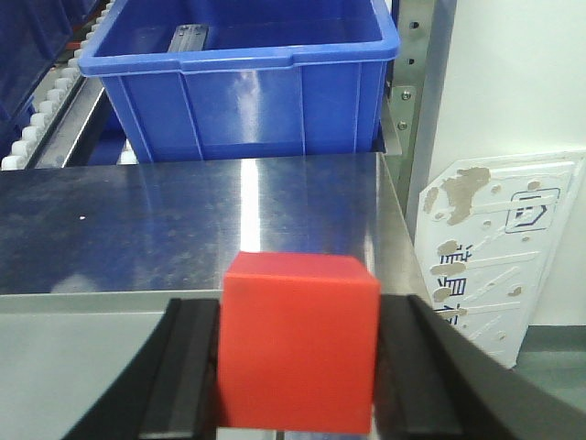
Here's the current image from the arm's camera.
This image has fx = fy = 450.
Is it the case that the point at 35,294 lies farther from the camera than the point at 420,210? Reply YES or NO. NO.
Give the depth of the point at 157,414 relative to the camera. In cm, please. 7.4 cm.
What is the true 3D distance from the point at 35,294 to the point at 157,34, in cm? 50.5 cm.
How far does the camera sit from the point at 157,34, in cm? 74.8 cm.
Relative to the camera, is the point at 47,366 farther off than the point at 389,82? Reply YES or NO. NO.
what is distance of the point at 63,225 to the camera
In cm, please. 49.8 cm.
